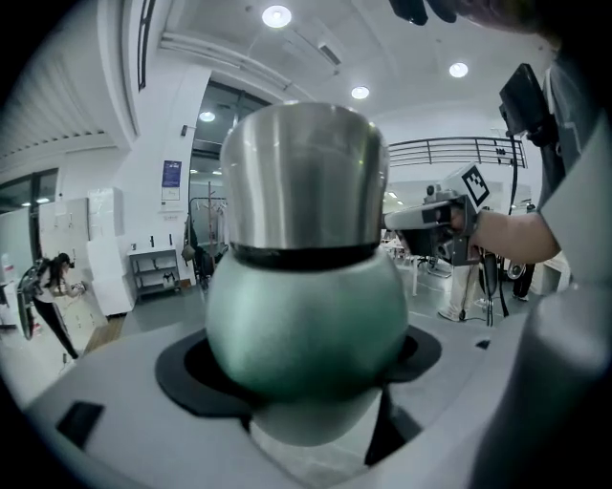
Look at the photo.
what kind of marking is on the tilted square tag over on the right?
a black and white blocky code pattern
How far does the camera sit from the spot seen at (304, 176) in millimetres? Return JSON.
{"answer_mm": 71}
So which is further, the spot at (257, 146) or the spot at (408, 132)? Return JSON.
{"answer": "spot at (408, 132)"}
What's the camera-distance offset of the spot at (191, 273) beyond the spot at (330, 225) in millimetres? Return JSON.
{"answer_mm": 2156}
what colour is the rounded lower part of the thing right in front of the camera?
it's a soft, shiny green.
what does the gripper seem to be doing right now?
holding a metal-topped container
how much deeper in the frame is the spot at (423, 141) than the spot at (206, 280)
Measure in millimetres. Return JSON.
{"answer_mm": 1118}
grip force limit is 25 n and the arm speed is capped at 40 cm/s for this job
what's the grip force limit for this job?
the grip force limit is 25 n.
